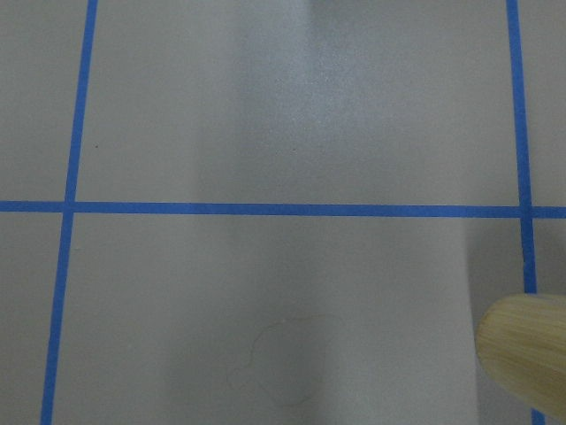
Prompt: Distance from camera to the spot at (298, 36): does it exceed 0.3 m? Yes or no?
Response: yes

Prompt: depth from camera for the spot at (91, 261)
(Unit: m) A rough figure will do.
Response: approx. 0.36 m

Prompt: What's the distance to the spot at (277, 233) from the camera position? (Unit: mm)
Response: approx. 357 mm

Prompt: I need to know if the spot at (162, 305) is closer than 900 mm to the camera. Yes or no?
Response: yes

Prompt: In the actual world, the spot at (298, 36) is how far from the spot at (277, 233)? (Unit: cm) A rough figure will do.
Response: approx. 18 cm

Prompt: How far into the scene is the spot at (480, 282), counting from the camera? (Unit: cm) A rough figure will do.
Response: approx. 34 cm

